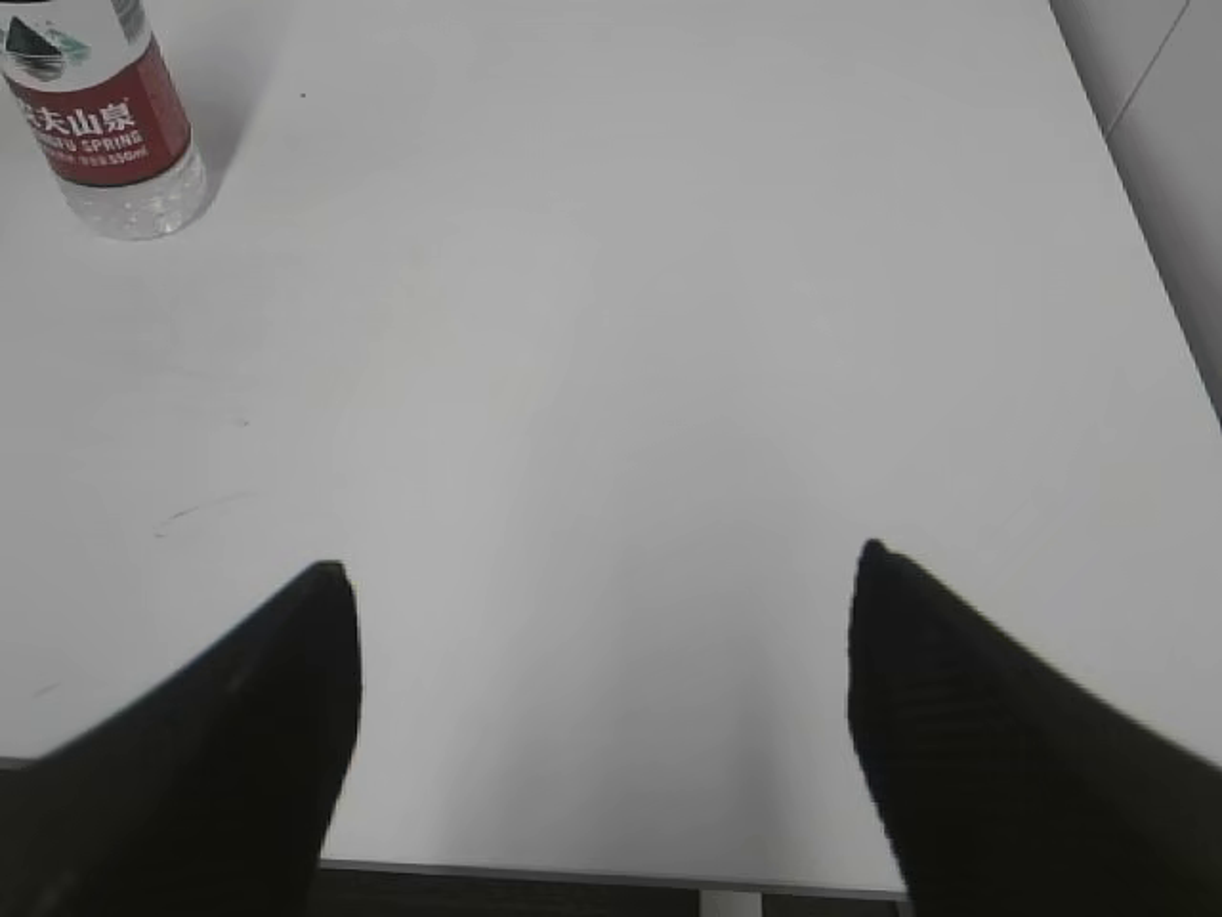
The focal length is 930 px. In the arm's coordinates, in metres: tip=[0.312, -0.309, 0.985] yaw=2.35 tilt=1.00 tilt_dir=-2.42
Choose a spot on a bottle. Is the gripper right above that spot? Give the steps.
Bottle: at (107, 125)
Going straight down, the gripper lands at: (540, 860)
Offset right in the image ≈ -0.173 m
Offset up in the image ≈ 0.253 m
Image right, in the arm's axes = (cos(yaw), sin(yaw)) = (cos(2.35), sin(2.35)) = (-0.703, 0.711)
Image up, in the arm's axes = (-sin(yaw), cos(yaw)) = (-0.711, -0.703)
Move = offset right · image right + offset up · image up = -0.173 · (-0.703, 0.711) + 0.253 · (-0.711, -0.703) = (-0.058, -0.301) m
Target = tip + move = (0.312, -0.309) + (-0.058, -0.301) = (0.254, -0.610) m
Length of the move = √((-0.058)² + (-0.301)²) = 0.307 m
Lined up (within 0.02 m)? 0.307 ≥ 0.02, so no
